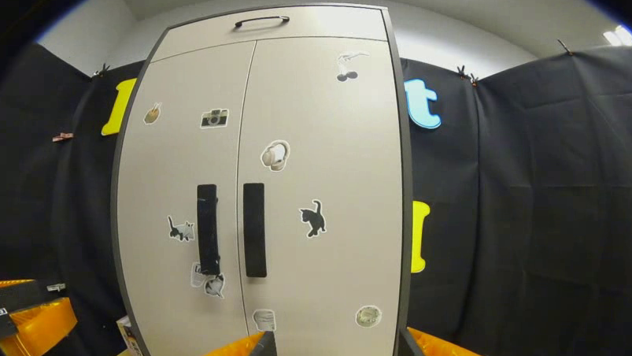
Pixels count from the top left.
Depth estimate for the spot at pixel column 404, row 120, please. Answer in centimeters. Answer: ~38cm
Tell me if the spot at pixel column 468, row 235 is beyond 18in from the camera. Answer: yes
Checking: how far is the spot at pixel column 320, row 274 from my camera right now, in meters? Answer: ~0.35m
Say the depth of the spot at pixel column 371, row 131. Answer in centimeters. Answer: ~38cm
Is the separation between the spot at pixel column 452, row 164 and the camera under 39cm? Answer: no
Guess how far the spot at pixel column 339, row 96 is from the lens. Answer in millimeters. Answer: ~394mm
